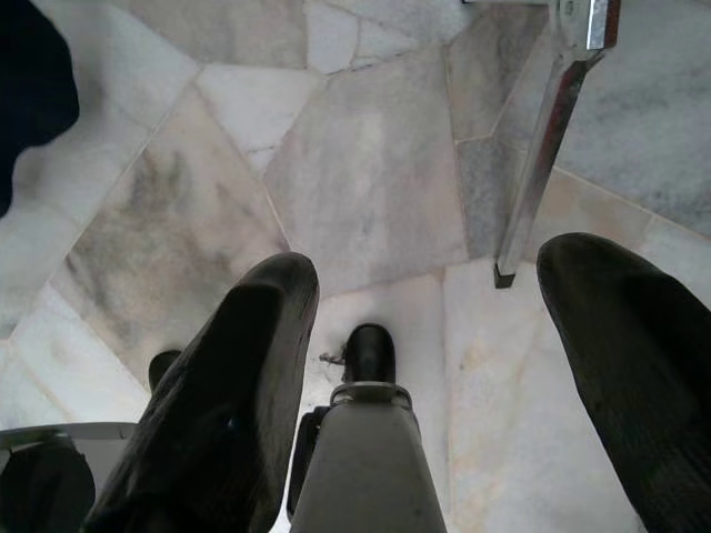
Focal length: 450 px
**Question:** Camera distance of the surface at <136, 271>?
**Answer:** about 66.9 centimetres

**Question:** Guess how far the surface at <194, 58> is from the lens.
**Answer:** about 67.1 centimetres

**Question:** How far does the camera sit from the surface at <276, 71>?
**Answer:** about 66.3 centimetres

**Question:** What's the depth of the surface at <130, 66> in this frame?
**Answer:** about 67.7 centimetres

